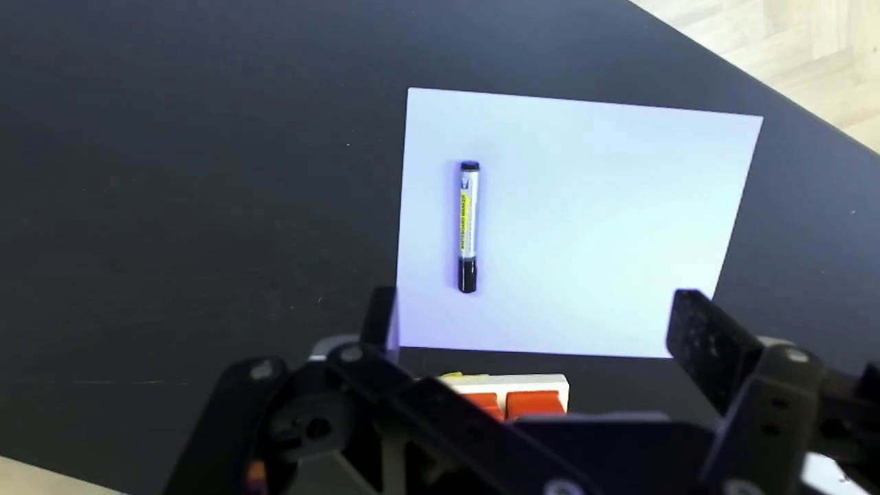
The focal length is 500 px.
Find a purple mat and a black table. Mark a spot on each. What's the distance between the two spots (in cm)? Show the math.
Purple mat: pixel (591, 206), depth ≈ 48.6 cm
Black table: pixel (206, 172), depth ≈ 45.6 cm
Offset across the image ≈ 35.8 cm
Depth offset = 48.6 - 45.6 = 3.0 cm
Distance = √(offset across the image² + depth offset²) = √(35.8² + 3.0²) = 35.9 cm
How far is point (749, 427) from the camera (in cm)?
8.5
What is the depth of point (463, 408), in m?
0.09
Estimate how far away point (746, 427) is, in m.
0.09
